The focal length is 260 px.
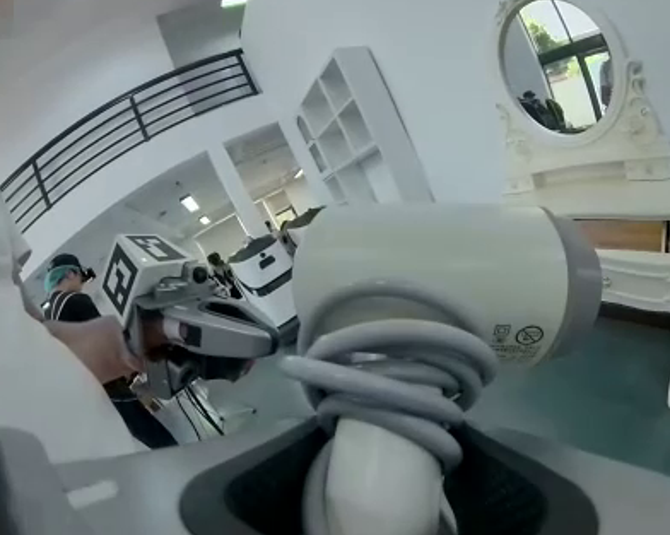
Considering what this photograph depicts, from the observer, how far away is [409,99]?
144.6cm

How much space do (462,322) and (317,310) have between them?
5.9 centimetres

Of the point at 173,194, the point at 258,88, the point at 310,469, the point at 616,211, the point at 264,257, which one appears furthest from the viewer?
the point at 173,194

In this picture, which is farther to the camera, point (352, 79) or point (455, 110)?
point (352, 79)

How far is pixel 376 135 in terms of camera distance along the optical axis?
5.063 ft

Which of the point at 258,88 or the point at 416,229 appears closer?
the point at 416,229

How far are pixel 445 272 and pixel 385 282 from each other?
0.025m

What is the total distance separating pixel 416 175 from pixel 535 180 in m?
0.839

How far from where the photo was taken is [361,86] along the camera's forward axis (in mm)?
1504

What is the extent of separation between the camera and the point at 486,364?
8.1 cm

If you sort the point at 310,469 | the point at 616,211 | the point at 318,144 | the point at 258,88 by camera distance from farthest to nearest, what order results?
1. the point at 258,88
2. the point at 318,144
3. the point at 616,211
4. the point at 310,469

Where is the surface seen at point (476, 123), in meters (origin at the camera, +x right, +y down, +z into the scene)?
(0.684, -0.764, 1.130)

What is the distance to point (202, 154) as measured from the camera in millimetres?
3297

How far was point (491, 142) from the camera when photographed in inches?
43.29

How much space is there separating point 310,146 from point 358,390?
250.3cm

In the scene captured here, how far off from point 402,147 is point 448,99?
445mm

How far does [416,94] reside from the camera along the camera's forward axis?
1.381 meters

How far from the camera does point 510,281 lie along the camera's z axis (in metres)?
0.089

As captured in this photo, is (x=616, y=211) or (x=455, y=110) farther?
(x=455, y=110)

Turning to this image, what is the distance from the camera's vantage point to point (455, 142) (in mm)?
1308

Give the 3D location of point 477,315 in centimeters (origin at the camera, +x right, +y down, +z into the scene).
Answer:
(5.7, 1.9, 9.2)

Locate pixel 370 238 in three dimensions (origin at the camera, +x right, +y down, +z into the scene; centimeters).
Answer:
(1.5, -1.3, 10.9)

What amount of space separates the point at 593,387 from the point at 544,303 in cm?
123.4
